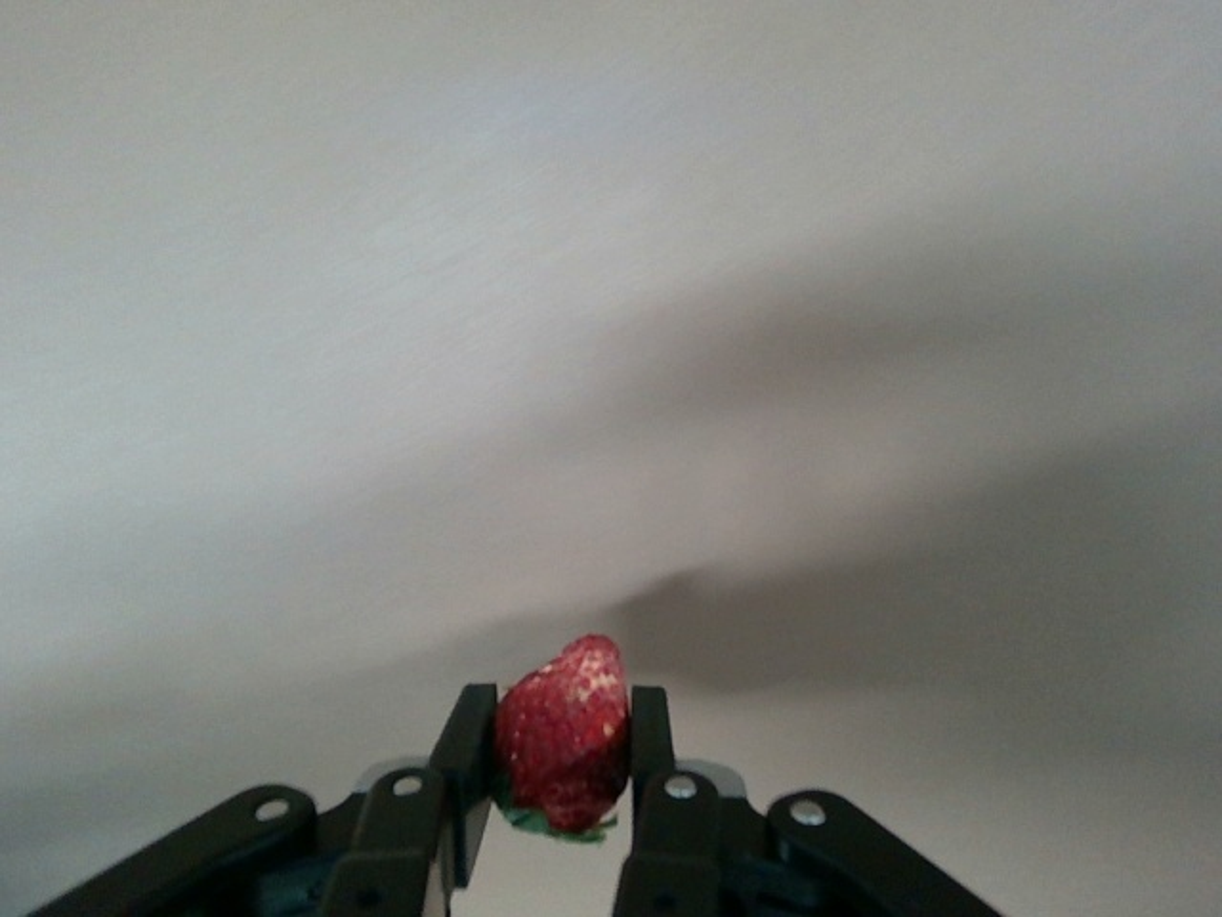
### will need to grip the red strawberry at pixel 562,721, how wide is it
~0.025 meters

